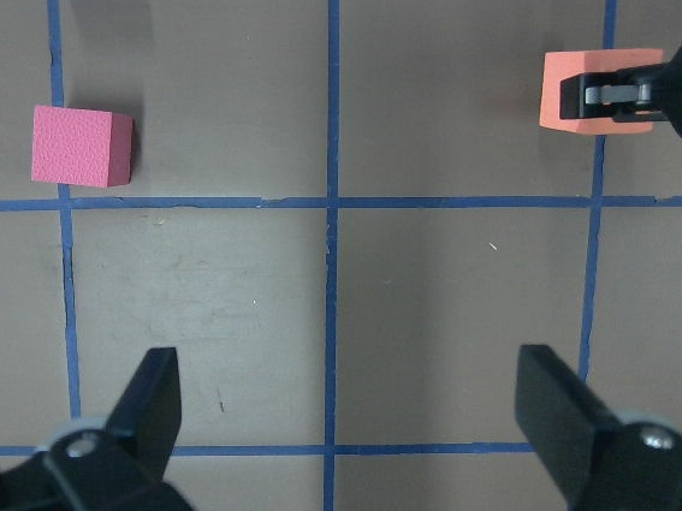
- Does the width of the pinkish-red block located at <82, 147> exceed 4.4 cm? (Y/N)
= Y
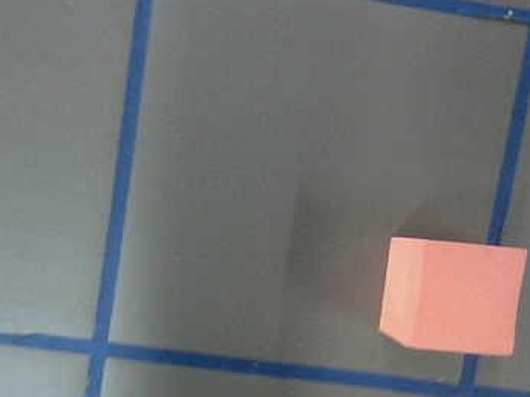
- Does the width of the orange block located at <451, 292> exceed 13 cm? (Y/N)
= N
